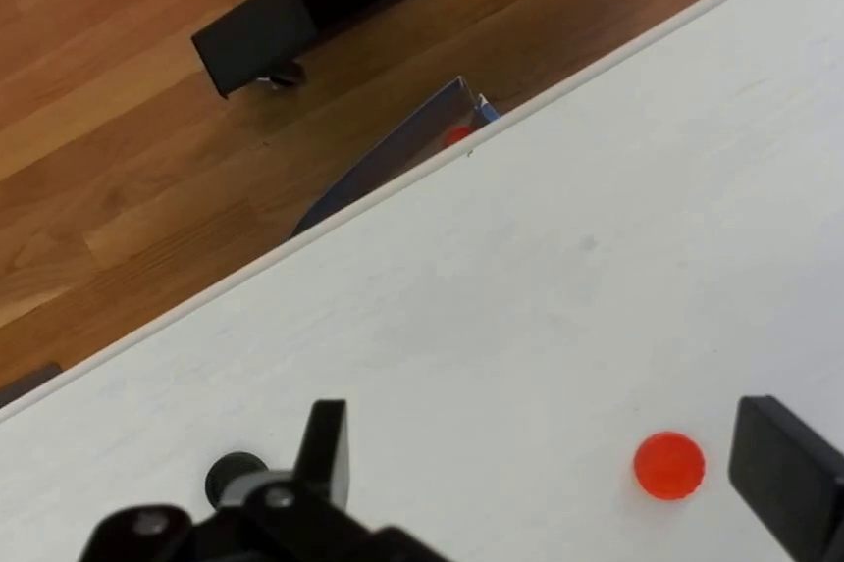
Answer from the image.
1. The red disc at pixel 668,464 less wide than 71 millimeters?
Yes
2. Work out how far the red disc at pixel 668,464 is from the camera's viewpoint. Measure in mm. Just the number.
341
